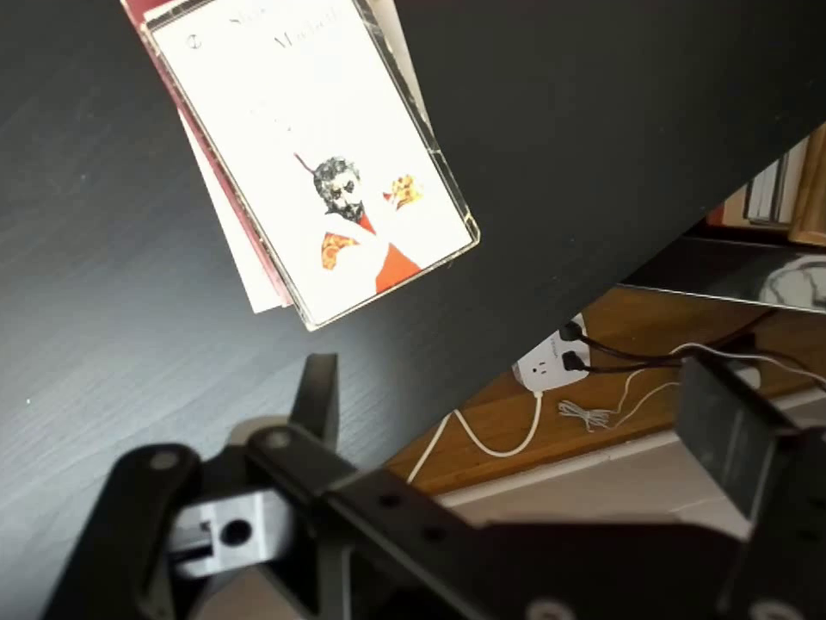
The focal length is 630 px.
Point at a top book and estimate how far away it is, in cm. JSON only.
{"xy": [280, 164], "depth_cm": 36.2}
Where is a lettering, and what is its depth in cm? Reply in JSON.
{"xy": [309, 30], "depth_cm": 35.5}
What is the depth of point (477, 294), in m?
0.401
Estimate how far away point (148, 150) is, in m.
0.358
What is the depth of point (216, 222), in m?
0.370
